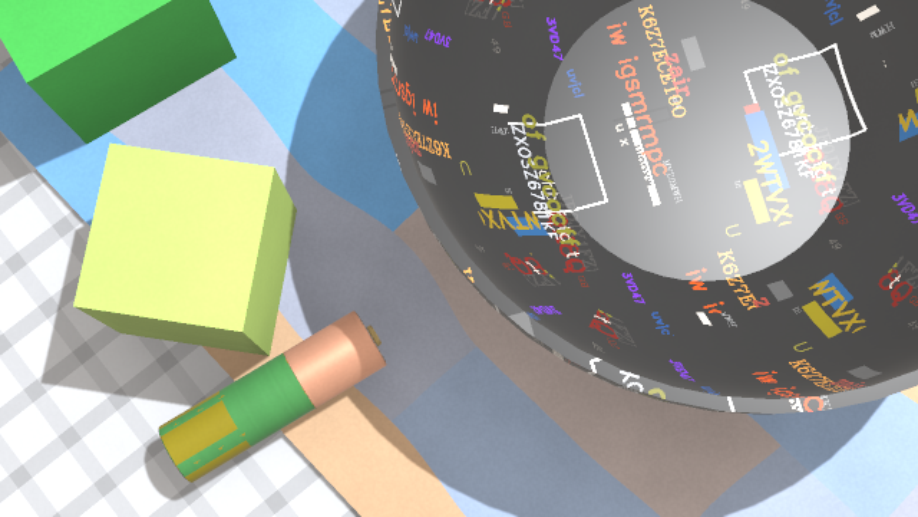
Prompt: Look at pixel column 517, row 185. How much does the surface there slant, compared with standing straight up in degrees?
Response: about 43°

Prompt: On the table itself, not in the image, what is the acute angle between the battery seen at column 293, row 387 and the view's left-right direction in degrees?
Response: about 31°

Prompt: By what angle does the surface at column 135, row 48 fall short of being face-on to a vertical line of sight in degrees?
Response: about 90°

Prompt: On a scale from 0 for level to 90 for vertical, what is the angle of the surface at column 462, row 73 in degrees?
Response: about 53°

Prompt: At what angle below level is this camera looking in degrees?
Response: about 78°

